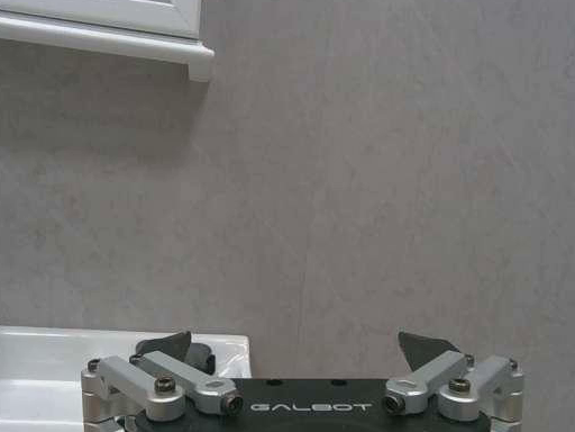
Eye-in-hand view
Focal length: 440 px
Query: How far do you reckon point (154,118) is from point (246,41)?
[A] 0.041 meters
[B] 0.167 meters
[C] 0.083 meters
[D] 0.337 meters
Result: [B]
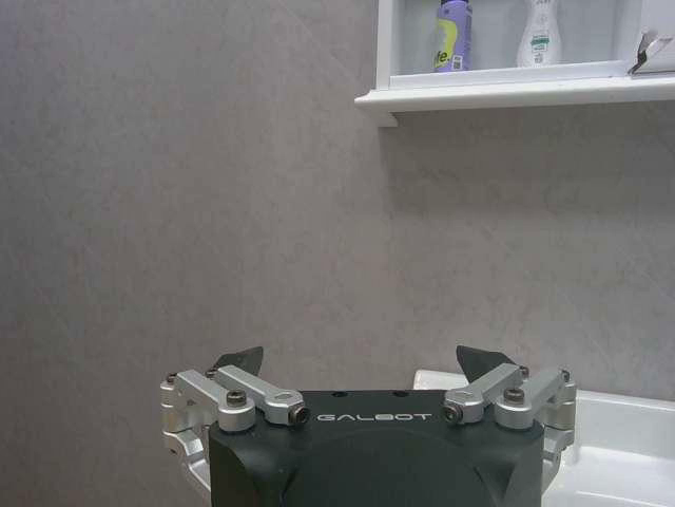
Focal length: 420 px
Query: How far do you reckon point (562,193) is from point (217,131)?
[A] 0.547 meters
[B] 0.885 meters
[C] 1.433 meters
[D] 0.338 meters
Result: [A]
